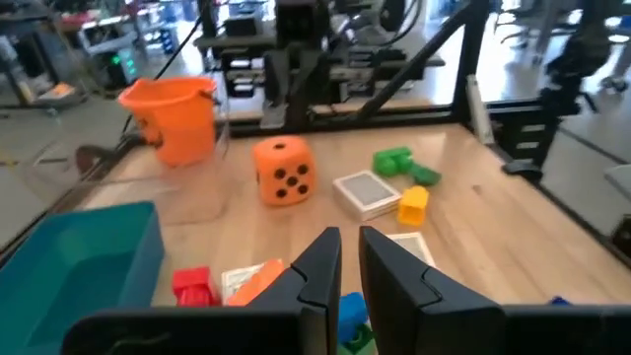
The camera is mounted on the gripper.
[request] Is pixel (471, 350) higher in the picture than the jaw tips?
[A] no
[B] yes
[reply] [A]
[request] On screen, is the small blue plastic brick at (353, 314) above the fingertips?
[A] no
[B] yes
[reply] [A]
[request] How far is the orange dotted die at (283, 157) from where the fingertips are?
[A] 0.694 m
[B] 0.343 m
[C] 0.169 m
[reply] [B]
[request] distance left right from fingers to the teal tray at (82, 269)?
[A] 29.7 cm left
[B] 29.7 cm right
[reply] [A]
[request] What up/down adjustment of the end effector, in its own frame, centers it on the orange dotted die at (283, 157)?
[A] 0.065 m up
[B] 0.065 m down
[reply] [B]
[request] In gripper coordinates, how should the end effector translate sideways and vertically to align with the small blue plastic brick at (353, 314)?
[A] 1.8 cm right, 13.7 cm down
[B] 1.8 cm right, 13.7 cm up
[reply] [A]
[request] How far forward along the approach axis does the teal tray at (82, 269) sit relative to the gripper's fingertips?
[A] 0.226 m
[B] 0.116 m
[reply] [A]
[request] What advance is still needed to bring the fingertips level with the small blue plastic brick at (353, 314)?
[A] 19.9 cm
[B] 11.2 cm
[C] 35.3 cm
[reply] [B]
